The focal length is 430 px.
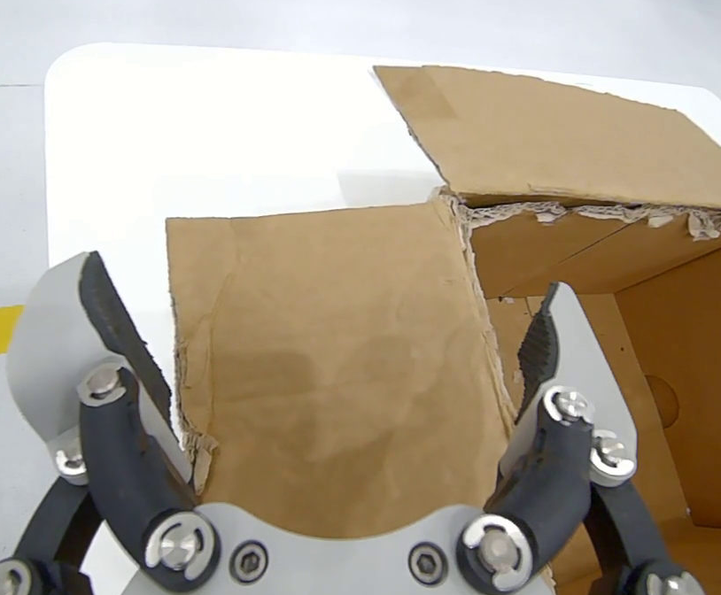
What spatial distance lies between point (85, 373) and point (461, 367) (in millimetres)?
117

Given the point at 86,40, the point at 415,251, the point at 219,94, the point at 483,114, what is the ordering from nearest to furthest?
1. the point at 415,251
2. the point at 483,114
3. the point at 219,94
4. the point at 86,40

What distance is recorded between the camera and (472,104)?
0.221 meters

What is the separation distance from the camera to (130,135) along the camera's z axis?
30.9cm

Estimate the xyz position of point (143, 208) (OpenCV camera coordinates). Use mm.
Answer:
(-159, -65, 296)

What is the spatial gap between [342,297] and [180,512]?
9.7cm

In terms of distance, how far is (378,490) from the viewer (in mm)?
137

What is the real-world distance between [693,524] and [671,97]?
59.2 cm

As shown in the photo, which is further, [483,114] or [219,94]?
[219,94]

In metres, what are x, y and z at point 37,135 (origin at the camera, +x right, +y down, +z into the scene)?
(-0.791, -0.395, 0.944)

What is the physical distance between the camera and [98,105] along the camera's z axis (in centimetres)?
30.7

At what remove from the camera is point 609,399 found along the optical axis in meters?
0.091

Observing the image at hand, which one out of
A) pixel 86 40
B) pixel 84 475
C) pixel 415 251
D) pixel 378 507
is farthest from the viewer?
pixel 86 40

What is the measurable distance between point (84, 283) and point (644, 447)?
0.456 m

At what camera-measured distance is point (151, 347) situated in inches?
10.61

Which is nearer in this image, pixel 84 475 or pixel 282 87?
pixel 84 475

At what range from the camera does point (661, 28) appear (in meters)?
2.225

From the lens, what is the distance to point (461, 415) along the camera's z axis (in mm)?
150

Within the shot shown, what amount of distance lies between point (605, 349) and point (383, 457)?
13.78 inches

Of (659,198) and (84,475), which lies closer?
(84,475)

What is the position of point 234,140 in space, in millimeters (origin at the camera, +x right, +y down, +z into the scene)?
(-106, -132, 342)

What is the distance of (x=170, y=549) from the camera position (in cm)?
5.9

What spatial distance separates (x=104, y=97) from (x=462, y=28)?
1.724 m
